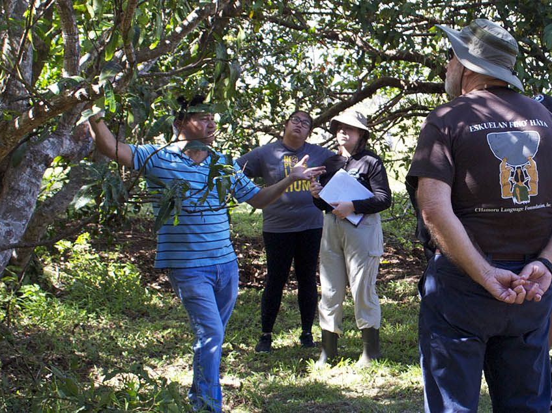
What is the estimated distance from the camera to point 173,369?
228 inches

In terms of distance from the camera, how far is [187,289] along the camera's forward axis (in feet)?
14.4

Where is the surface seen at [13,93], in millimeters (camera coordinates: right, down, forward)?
(-994, -433, 3581)

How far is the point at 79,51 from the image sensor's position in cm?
322

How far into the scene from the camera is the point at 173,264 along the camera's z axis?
14.4 ft

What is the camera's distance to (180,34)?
3498mm

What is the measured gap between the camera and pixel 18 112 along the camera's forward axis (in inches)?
124

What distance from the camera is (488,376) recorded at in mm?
3077

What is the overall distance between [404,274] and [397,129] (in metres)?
1.51

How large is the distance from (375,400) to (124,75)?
2811 mm

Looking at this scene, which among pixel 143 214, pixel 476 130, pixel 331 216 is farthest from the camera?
pixel 143 214

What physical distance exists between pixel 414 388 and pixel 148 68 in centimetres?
245

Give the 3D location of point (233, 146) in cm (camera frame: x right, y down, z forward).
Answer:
(-33, -48, 730)

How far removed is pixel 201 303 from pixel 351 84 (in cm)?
464

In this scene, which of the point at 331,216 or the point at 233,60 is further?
the point at 331,216

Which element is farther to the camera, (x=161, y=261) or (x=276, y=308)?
(x=276, y=308)

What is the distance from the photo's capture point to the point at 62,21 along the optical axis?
3.01 meters

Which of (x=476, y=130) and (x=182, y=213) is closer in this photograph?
(x=476, y=130)

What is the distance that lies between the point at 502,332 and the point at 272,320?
3456mm

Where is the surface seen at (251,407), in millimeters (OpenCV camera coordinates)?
(-131, 1102, 4980)

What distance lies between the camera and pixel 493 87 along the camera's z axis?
3031mm

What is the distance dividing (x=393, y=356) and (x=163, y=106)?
7.87ft

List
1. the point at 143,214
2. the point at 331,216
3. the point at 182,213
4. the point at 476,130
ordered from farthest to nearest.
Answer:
the point at 143,214 → the point at 331,216 → the point at 182,213 → the point at 476,130
